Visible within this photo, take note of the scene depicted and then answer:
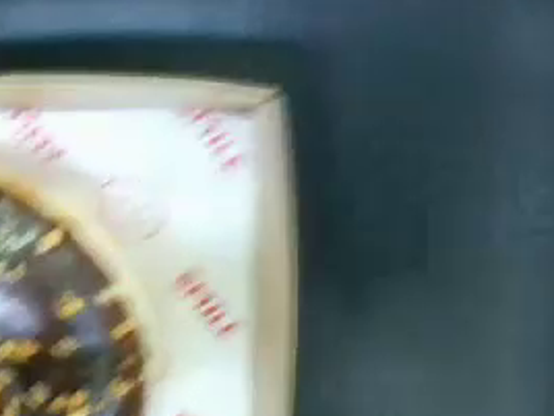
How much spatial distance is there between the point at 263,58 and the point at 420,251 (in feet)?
0.20

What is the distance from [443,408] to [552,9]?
0.11 meters

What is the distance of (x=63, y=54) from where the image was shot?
0.17 m

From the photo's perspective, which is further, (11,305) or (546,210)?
(546,210)

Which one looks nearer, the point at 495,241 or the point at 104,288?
the point at 104,288

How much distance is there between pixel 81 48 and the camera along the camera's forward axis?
6.67 inches

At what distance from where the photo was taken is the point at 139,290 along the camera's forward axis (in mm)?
178

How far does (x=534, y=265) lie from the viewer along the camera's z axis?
183 millimetres

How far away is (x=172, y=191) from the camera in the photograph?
0.17 m

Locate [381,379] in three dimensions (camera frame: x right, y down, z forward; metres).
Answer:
(0.028, 0.045, 0.195)

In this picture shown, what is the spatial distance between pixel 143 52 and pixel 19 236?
0.170 ft

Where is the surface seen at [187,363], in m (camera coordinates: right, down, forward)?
(-0.022, 0.039, 0.184)

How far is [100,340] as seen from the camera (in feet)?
0.51

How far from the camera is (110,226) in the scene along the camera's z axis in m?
0.17

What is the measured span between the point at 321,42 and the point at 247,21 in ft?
0.06

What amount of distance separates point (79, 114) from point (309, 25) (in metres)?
0.06

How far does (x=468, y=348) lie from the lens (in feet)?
0.62

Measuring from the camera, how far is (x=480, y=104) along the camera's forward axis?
0.17 m

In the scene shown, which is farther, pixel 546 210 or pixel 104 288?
pixel 546 210

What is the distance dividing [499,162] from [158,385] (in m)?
0.10

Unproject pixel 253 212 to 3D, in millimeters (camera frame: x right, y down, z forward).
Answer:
(-5, 1, 168)
